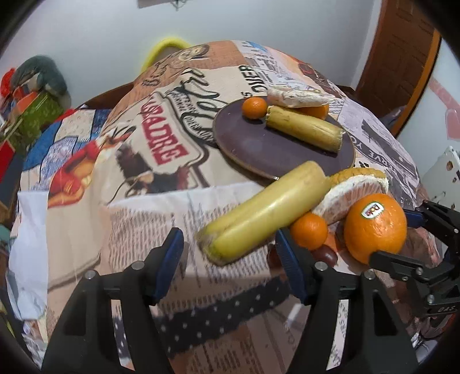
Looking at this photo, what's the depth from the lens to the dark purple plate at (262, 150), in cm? 20.4 centimeters
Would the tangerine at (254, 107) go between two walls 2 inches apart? yes
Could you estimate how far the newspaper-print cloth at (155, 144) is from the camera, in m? 0.198 meters
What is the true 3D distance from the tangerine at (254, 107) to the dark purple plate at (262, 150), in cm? 6.9 centimeters
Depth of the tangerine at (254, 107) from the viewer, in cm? 22.5 centimeters
